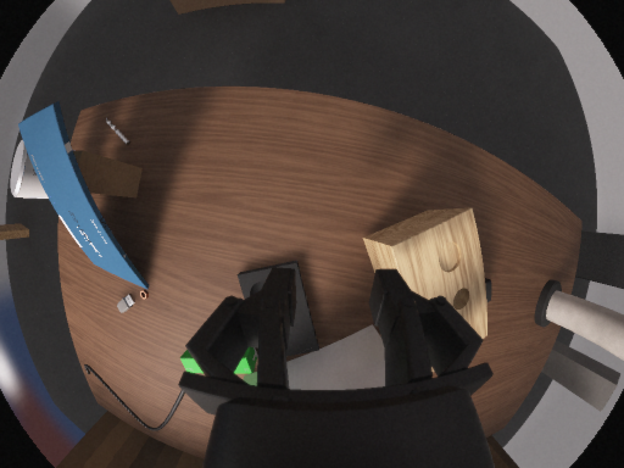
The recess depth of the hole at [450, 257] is 0.4 centimeters.
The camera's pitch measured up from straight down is 4°.
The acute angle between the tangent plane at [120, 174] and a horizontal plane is 90°.
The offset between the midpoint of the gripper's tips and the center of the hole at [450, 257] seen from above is 8.9 centimeters.
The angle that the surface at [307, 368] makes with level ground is 90°.
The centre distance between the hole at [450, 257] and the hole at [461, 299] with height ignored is 3.8 centimeters.
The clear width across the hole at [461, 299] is 1.8 centimeters.
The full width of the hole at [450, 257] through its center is 2.2 centimeters.
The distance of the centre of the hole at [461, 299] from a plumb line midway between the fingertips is 10.9 centimeters.
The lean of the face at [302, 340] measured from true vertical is 90°.
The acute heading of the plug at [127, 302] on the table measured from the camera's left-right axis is 32°.
